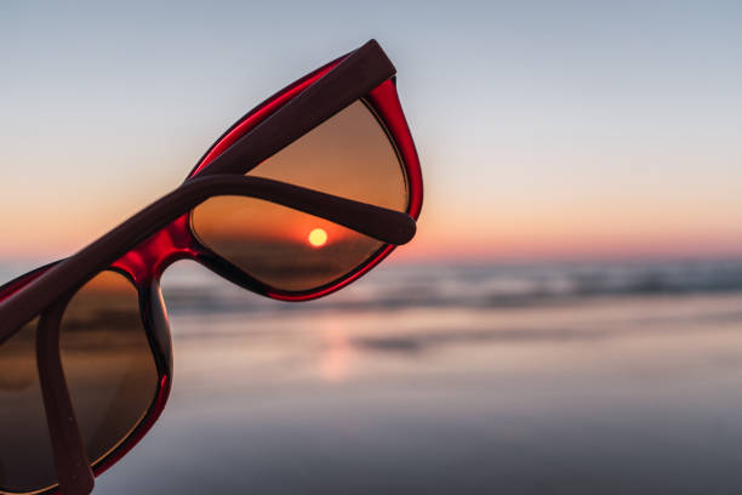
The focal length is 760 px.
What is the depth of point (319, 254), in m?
0.203
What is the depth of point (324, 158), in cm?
19.2
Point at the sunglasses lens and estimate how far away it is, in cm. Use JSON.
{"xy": [306, 234], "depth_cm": 19.7}
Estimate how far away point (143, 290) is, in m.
0.194
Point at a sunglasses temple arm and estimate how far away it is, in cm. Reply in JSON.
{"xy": [308, 111], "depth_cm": 16.7}
